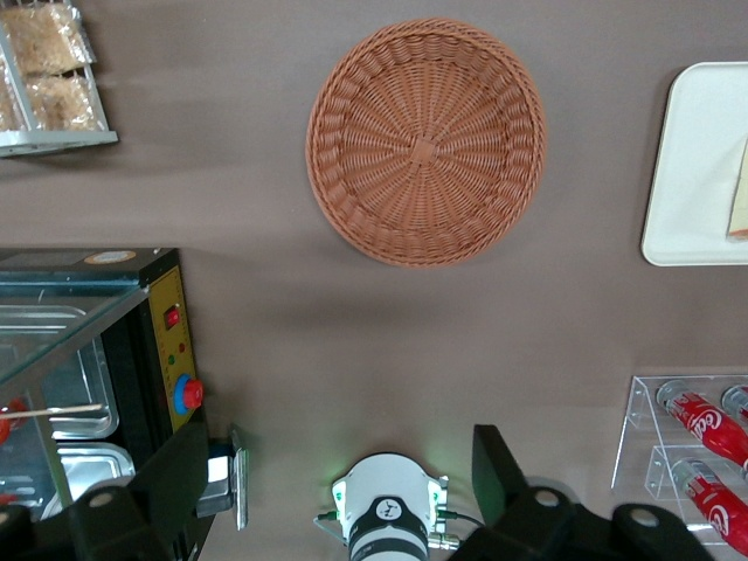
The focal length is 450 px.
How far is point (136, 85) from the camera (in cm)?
57.8
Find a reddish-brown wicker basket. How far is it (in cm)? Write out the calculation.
Position in the image: (427, 133)
Edges: (306, 143), (544, 143)
Span in the image = 544 - 306 = 238 px
True span ≈ 28.8 cm
Depth = focal length × true span / span in the image = 450 × 28.8 / 238 = 54.5 cm
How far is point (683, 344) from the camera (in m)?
0.703
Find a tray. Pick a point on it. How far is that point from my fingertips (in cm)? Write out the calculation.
Where the fingertips would meet: at (343, 431), depth ≈ 16.3 cm
Tray: at (705, 131), depth ≈ 59.6 cm
Forward = object depth - fingertip depth = 59.6 - 16.3 = 43.3 cm
Right of the fingertips ≈ 44.6 cm
Down from the fingertips ≈ -25.7 cm
Straight-line distance = √(forward² + right² + down²) = √(43.3² + 44.6² + (-25.7)²) = 67.3 cm
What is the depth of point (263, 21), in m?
0.554
